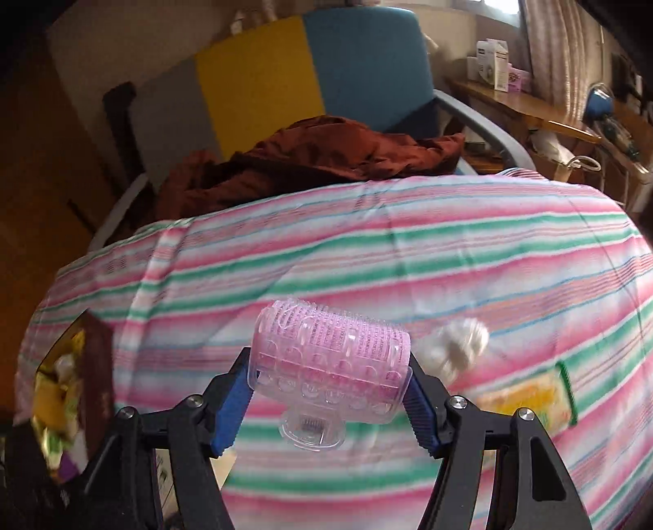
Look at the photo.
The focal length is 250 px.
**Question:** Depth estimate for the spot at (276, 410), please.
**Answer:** about 18.3 centimeters

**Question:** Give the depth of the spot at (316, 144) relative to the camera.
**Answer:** about 39.9 centimeters

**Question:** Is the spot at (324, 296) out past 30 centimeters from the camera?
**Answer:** no

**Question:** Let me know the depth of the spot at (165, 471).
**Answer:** about 14.0 centimeters

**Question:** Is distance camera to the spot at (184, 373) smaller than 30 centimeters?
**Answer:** yes

